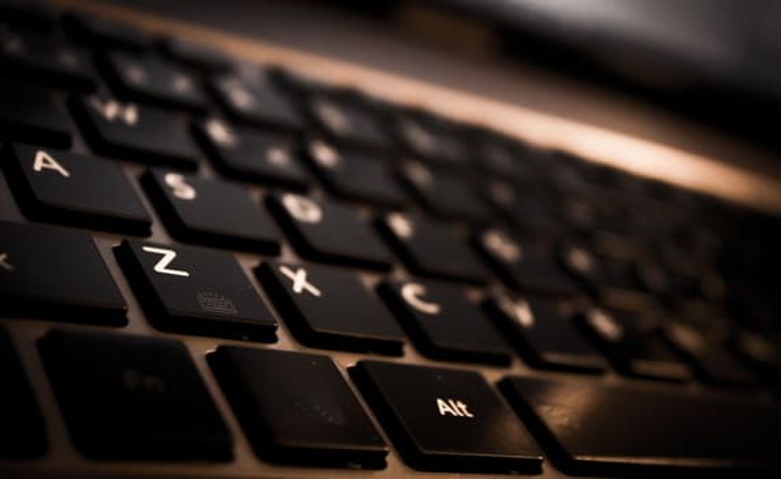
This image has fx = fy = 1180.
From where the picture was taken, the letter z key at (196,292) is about 10.0 centimeters away.
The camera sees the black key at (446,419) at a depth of 10.5 centimeters.
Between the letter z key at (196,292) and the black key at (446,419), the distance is 2.5 centimeters.
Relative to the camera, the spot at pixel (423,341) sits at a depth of 11.6 centimeters.
